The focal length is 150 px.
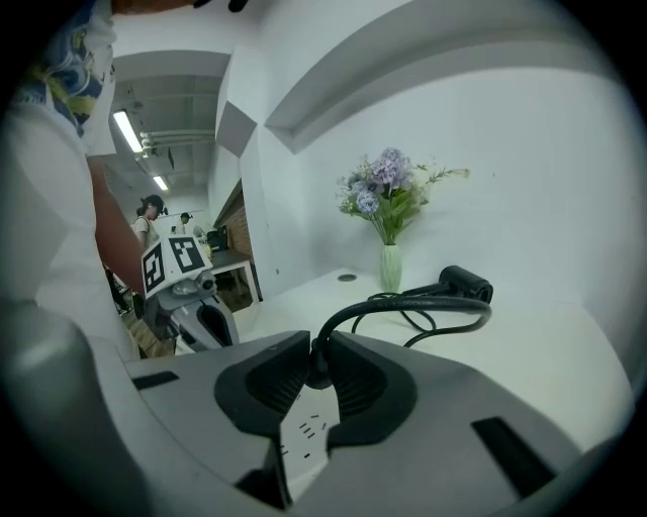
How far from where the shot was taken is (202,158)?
240.5 centimetres

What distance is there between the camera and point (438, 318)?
25.1 cm

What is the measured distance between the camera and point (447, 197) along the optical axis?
31.4 cm

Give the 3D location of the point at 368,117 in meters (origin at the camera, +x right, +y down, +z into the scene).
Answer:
(0.150, -0.466, 0.398)

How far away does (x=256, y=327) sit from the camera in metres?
0.305

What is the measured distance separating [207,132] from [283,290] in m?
3.284

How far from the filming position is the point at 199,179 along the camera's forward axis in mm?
2944

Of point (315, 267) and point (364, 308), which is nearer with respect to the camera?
point (364, 308)

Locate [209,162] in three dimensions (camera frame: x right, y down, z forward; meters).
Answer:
(-2.547, -2.101, 2.618)

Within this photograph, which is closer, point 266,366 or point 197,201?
point 266,366

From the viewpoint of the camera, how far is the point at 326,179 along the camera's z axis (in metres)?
0.613

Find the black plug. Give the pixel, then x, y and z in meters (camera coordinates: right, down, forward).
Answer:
[316, 372], at (-0.005, 0.087, 0.098)

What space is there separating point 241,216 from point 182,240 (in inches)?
76.08

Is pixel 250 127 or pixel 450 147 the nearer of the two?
pixel 450 147

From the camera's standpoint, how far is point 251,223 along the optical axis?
35.71 inches

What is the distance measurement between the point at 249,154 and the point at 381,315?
98.0 cm

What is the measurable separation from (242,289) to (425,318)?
118.06 inches

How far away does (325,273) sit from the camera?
764mm
